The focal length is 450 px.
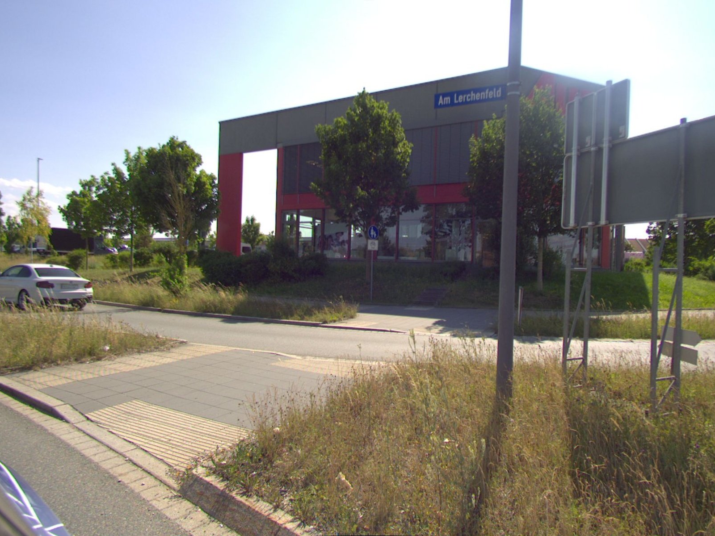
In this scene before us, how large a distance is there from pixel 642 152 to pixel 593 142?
0.58m

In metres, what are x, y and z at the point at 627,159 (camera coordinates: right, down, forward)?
(2.89, -1.13, 4.68)

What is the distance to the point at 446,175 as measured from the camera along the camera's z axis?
85.0ft

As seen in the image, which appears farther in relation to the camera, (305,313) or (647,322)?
(305,313)

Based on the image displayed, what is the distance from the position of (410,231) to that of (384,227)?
39.0ft

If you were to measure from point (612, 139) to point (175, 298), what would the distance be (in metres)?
16.0

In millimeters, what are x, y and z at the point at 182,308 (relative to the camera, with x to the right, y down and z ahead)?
(-5911, 1348, 15305)

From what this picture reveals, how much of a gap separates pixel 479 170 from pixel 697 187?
14022mm

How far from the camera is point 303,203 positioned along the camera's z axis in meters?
31.6

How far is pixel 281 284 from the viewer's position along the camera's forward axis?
76.9 feet

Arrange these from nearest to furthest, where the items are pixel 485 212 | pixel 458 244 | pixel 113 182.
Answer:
pixel 485 212 < pixel 458 244 < pixel 113 182

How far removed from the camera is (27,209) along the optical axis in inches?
1475

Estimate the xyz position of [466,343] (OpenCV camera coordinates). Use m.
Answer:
(2.35, 1.57, 9.52)

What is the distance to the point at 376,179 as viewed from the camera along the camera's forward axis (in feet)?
64.1

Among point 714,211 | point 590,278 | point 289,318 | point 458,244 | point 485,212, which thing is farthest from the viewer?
point 458,244

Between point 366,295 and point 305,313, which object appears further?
point 366,295

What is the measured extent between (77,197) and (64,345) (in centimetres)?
3026

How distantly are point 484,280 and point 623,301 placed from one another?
602 cm

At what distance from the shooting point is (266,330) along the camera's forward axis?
11.6m

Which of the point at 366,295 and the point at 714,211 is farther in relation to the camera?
the point at 366,295

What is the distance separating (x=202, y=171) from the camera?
2904 cm

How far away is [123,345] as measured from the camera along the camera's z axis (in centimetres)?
760

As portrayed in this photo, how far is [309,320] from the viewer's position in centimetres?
1280
